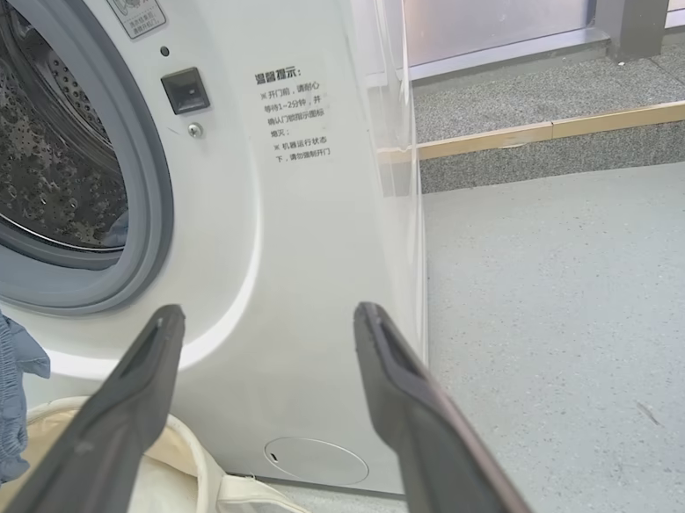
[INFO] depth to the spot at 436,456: 2.8 inches.
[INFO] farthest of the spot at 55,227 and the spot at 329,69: The spot at 55,227.
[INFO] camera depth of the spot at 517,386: 23.5 inches.
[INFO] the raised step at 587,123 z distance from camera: 34.6 inches.
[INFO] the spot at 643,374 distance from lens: 22.8 inches.
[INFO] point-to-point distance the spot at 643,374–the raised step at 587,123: 19.7 inches.
